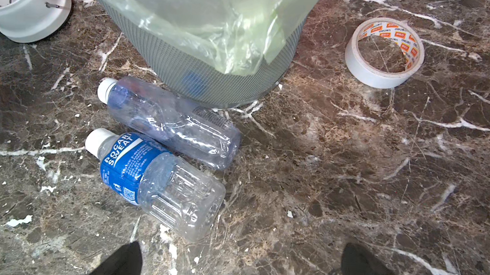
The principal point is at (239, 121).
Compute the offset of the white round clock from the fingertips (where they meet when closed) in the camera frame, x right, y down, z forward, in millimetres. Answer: (-300, -224, 211)
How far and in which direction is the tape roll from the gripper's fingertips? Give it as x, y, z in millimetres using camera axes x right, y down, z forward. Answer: (203, -190, 212)
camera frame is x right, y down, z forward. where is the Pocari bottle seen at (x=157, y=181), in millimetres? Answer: (-79, 44, 208)
